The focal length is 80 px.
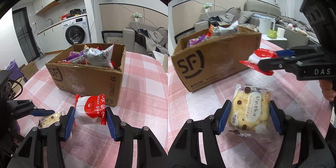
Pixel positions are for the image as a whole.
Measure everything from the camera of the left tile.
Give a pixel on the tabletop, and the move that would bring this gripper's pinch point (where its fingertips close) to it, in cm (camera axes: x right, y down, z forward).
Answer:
[144,98], offset (18.9, -0.1, 7.7)

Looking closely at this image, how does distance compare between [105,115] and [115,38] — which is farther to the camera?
[115,38]

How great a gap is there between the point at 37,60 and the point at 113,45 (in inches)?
125.98

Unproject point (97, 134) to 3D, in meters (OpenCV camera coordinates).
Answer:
(0.032, 0.123, 0.165)

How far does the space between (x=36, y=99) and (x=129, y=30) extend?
1.637m

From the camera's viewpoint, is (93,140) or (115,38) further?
(115,38)

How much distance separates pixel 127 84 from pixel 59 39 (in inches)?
95.50

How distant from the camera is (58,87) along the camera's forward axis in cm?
30.7

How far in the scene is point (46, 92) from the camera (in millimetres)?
320

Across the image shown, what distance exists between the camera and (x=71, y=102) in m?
0.254

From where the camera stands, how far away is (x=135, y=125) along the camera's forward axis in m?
0.154

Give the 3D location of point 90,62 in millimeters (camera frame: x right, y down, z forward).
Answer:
(18, -58, 213)

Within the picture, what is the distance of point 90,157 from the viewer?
0.407 ft

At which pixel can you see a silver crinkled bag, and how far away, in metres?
[98,57], 0.190 metres

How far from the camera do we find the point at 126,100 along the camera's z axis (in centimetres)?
21.7

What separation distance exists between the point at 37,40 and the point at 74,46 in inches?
122.60

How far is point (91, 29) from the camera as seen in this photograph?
1.550 m

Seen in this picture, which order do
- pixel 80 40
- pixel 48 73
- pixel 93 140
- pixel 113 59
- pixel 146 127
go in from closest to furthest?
pixel 146 127 < pixel 93 140 < pixel 113 59 < pixel 48 73 < pixel 80 40

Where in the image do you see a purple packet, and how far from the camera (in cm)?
[75,58], 26.1 cm

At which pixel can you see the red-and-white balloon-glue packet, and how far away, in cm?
[91, 111], 10.5 cm

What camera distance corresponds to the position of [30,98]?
1.043 ft
